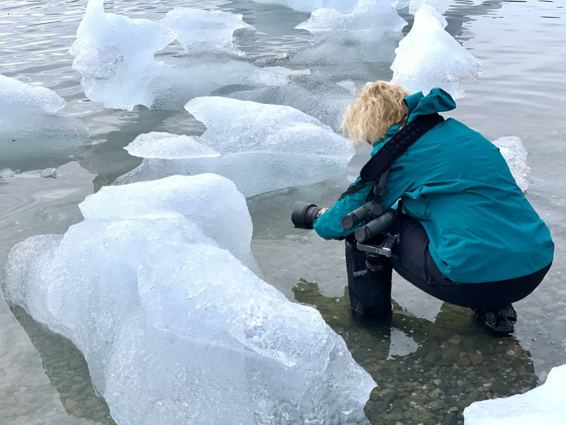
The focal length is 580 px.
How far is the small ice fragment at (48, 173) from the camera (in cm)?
485.5
